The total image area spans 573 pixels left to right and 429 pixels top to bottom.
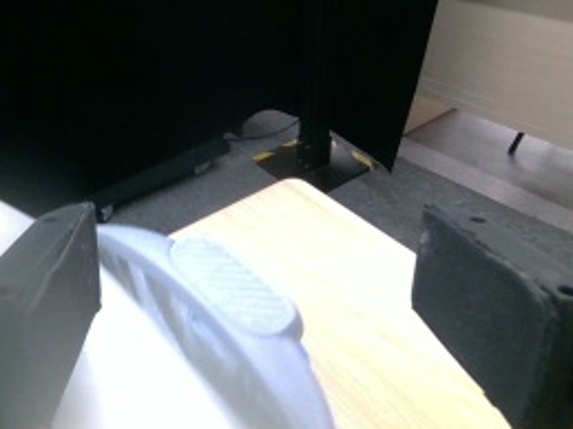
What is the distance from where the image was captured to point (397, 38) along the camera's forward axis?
4.492 ft

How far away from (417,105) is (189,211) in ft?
3.535

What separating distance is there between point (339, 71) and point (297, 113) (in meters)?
0.291

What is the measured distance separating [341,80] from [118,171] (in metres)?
0.792

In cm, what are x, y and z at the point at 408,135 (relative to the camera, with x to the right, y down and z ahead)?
(49.1, -32.5, 206.7)

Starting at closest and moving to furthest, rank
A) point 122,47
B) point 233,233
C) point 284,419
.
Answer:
point 284,419 < point 233,233 < point 122,47

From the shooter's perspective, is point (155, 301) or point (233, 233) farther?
point (233, 233)

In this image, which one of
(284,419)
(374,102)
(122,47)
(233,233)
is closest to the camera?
(284,419)

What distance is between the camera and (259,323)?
176mm

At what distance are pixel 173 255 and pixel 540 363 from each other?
152 mm

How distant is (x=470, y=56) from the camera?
5.315 feet

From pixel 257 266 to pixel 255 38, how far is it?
1224 mm

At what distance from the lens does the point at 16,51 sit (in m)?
1.126

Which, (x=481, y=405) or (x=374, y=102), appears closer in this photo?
(x=481, y=405)

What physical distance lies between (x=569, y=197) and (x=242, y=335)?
183.7 centimetres

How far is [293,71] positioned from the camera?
5.897 feet

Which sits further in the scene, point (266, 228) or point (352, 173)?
point (352, 173)

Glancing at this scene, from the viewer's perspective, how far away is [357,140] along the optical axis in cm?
167.7

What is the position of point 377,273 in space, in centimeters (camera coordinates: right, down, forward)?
(9.8, 6.4, 55.3)

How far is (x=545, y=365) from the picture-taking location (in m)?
0.075

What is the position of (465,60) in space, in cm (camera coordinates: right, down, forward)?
(57.1, -49.9, 164.0)

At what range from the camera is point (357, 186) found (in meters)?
1.783

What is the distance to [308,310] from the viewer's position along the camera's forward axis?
508 mm
